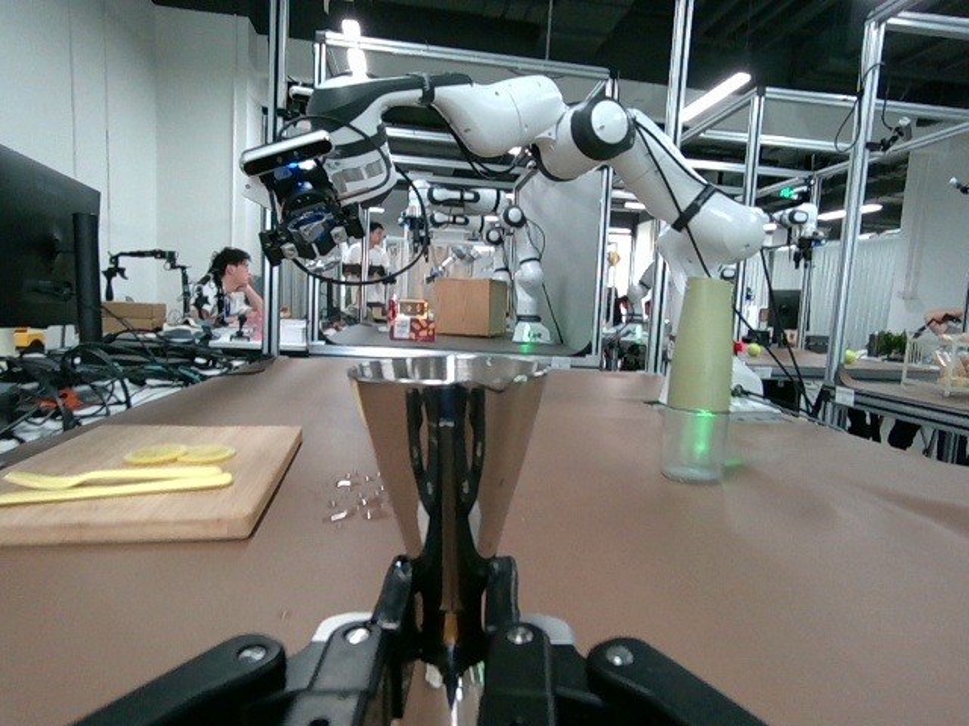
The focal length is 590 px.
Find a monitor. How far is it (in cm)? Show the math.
Location: (49, 210)
Endpoints: (50, 168), (50, 324)
Size in the image = 324 - 168 = 156 px
Real size ≈ 30.8 cm
Depth = focal length × real size / size in the image = 590 × 30.8 / 156 = 116.5 cm
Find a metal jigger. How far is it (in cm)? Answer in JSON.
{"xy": [448, 419], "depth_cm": 11.8}
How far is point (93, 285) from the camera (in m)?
1.194
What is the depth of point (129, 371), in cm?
115.5
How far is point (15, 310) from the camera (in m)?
1.059
